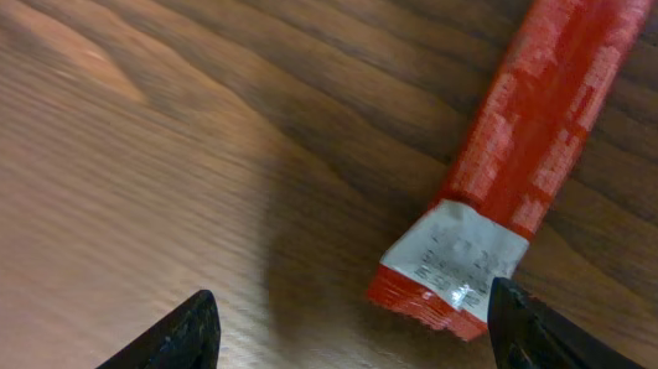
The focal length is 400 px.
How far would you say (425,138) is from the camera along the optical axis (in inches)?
4.67

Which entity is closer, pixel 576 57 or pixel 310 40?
pixel 576 57

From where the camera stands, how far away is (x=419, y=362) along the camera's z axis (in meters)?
0.113

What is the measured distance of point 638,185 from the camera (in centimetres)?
10.8

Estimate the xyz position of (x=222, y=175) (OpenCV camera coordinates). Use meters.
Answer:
(-0.033, -0.003, 0.127)

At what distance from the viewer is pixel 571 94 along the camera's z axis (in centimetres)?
10.0

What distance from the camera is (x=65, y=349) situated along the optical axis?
0.130m

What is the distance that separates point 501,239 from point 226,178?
0.268ft

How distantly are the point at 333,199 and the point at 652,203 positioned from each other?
0.293 ft

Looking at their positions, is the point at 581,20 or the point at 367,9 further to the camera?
the point at 367,9

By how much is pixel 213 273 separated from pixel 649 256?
0.125 metres

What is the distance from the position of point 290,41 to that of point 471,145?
0.215ft

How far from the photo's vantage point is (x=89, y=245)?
132 millimetres

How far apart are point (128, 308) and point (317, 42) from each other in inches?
4.03

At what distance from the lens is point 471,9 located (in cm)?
12.0

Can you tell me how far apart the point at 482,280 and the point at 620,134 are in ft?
0.196

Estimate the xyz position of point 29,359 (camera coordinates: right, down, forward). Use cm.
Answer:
(-9.5, 5.5, 13.1)

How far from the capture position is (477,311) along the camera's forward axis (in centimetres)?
10.1

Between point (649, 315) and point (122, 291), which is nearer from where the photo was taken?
point (649, 315)

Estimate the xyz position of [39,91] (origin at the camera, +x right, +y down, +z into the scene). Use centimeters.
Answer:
(-10.0, -3.2, 14.0)

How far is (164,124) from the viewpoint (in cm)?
13.2
